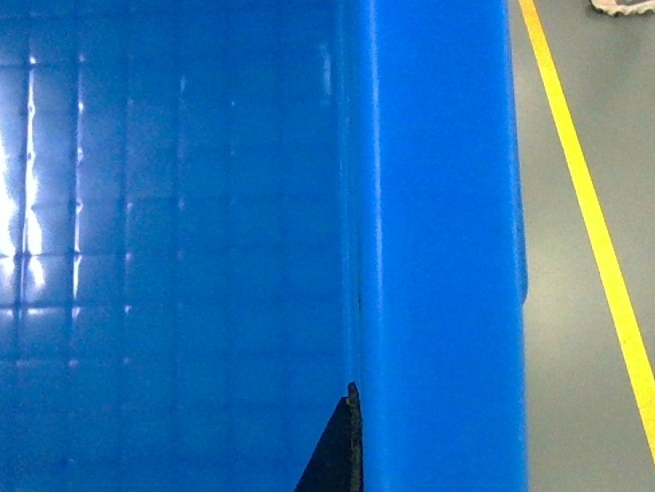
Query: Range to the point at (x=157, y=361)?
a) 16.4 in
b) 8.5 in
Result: b) 8.5 in
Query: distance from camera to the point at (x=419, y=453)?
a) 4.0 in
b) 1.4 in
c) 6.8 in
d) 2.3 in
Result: d) 2.3 in
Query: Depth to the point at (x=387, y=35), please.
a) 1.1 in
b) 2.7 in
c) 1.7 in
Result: b) 2.7 in
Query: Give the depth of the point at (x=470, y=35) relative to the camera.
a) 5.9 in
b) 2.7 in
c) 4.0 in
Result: b) 2.7 in
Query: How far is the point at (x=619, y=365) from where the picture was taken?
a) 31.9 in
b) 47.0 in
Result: b) 47.0 in
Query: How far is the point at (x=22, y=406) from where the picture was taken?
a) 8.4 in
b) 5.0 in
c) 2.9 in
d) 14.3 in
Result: a) 8.4 in
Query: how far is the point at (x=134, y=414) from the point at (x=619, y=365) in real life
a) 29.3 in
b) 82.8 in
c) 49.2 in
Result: c) 49.2 in
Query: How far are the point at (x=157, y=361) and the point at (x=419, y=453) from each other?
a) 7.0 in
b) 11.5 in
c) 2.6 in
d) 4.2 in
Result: a) 7.0 in
